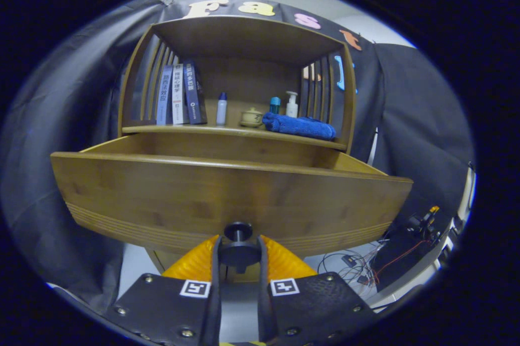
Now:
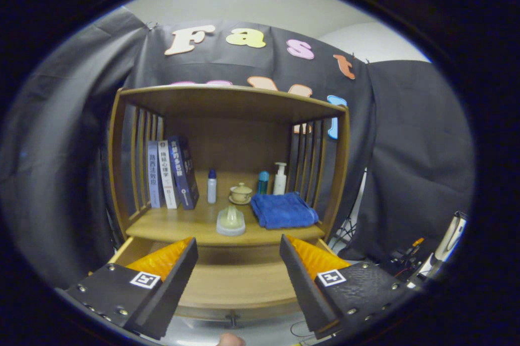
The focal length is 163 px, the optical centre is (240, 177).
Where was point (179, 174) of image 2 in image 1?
[190, 88]
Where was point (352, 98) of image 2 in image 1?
[360, 64]
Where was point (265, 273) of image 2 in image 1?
hidden
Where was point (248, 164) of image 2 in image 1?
[259, 97]
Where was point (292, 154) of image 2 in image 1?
[303, 94]
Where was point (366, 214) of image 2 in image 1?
hidden
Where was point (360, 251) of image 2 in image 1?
hidden
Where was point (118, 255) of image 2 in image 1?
[106, 144]
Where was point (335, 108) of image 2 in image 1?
[333, 39]
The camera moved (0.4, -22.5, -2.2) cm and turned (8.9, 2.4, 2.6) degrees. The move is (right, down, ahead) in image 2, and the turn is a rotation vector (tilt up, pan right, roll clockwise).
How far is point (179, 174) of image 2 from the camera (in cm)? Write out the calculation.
Same point in image 1: (190, 88)
Lens distortion: too large to triangulate
Depth by eye ≈ 47.8 cm
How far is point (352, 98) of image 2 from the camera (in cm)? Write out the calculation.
Same point in image 1: (360, 64)
Lens distortion: too large to triangulate
Depth by eye ≈ 73.9 cm
